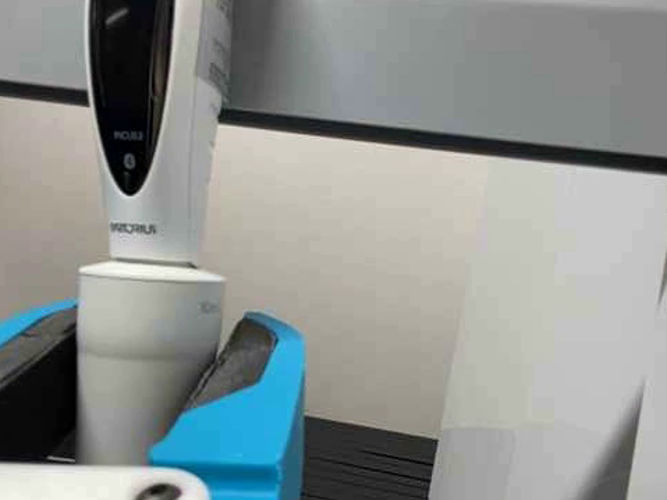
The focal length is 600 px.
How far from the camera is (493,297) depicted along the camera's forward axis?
1.377 ft

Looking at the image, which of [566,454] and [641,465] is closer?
[641,465]

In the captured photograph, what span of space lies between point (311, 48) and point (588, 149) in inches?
3.19

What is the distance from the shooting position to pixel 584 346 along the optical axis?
0.27 m

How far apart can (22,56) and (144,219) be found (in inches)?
4.31

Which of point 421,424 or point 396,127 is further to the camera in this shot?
point 421,424

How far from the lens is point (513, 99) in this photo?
0.539ft

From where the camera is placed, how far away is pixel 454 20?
169 mm

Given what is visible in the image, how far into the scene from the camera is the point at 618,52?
161 mm

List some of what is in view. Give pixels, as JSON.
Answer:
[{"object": "pipette", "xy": [151, 148]}]

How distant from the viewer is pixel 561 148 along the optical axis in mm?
162

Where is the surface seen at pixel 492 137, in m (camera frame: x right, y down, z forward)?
(0.043, -0.030, 0.164)

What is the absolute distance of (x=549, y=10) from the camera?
16.5 centimetres

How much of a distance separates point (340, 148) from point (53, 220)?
0.48 meters

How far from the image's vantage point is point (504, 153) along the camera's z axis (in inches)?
6.90

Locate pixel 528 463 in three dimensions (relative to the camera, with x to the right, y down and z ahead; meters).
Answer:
(0.104, 0.114, 0.318)

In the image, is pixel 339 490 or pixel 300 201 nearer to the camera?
pixel 339 490

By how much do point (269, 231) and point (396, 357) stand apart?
0.856 ft
